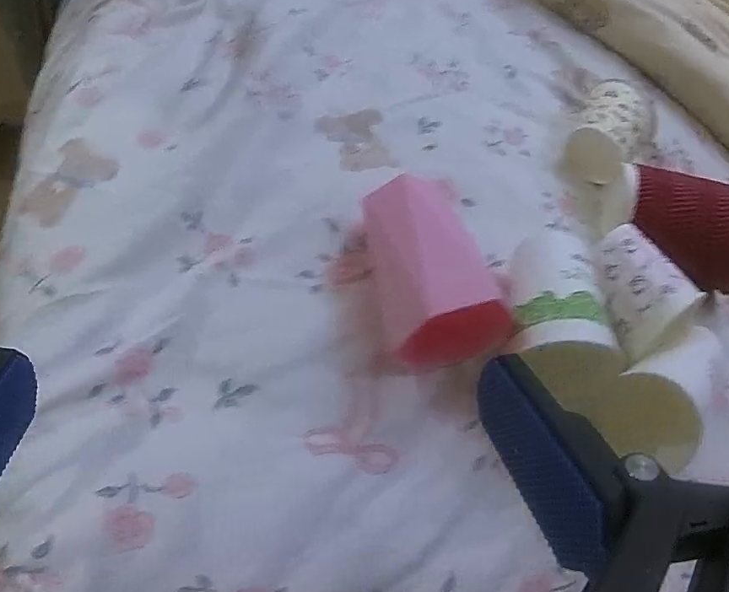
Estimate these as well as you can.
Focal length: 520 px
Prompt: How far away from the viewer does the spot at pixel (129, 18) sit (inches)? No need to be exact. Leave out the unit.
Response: 14

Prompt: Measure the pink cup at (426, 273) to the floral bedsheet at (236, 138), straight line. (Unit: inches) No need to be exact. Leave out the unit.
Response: 6

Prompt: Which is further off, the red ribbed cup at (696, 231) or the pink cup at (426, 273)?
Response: red ribbed cup

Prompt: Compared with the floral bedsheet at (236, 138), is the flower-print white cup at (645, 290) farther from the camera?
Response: No

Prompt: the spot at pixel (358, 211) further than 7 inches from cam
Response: Yes

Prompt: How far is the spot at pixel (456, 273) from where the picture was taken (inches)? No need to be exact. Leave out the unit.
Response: 10

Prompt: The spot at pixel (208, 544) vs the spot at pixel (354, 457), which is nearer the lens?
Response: spot at pixel (208, 544)

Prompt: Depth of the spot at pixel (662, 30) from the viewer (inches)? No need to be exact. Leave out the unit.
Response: 18

